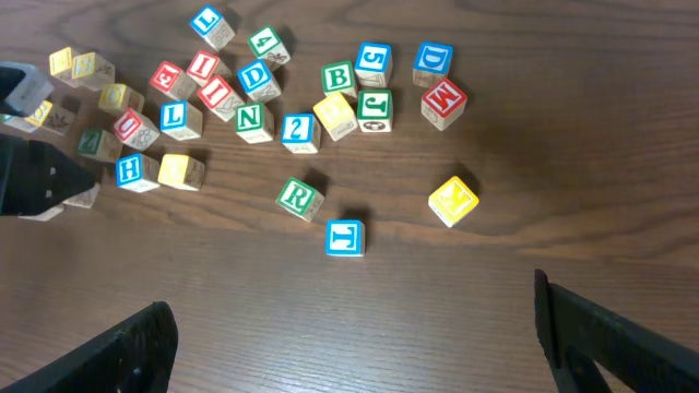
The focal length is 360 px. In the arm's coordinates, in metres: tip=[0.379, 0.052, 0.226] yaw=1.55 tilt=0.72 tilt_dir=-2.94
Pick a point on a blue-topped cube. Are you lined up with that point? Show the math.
Blue-topped cube: pixel (345, 245)
Where the gripper would land, going straight down: (396, 303)
Offset right in the image ≈ -0.040 m
Offset up in the image ≈ 0.048 m
Image right, in the arm's axes = (cos(yaw), sin(yaw)) = (cos(1.55), sin(1.55)) = (0.021, 1.000)
Image up, in the arm's axes = (-sin(yaw), cos(yaw)) = (-1.000, 0.021)
Move = offset right × image right + offset up × image up = -0.040 × (0.021, 1.000) + 0.048 × (-1.000, 0.021) = (-0.049, -0.039) m
Target = tip + move = (0.379, 0.052) + (-0.049, -0.039) = (0.330, 0.013) m
Distance to move = √((-0.049)² + (-0.039)²) = 0.063 m
Lined up (within 0.02 m)? 0.063 ≥ 0.02, so no
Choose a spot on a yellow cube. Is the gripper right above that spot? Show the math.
Yellow cube: pixel (180, 175)
Where the gripper would land, going straight down: (396, 303)
Offset right in the image ≈ -0.209 m
Offset up in the image ≈ 0.120 m
Image right, in the arm's axes = (cos(yaw), sin(yaw)) = (cos(1.55), sin(1.55)) = (0.021, 1.000)
Image up, in the arm's axes = (-sin(yaw), cos(yaw)) = (-1.000, 0.021)
Move = offset right × image right + offset up × image up = -0.209 × (0.021, 1.000) + 0.120 × (-1.000, 0.021) = (-0.124, -0.206) m
Target = tip + move = (0.379, 0.052) + (-0.124, -0.206) = (0.255, -0.154) m
Distance to move = √((-0.124)² + (-0.206)²) = 0.240 m
Lined up (within 0.02 m)? 0.240 ≥ 0.02, so no
